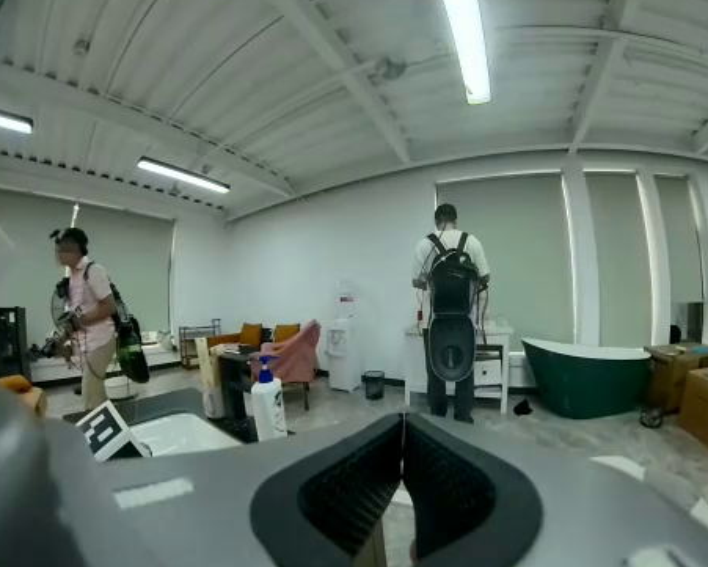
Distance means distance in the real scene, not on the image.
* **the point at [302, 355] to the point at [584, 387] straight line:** 2.49 m.
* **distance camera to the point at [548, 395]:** 1.45 m.
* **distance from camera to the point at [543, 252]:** 2.01 m.
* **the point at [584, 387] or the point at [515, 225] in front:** The point at [584, 387].
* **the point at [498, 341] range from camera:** 1.72 m.
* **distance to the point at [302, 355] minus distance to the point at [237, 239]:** -2.22 m.
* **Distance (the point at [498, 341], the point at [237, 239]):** 4.59 m.
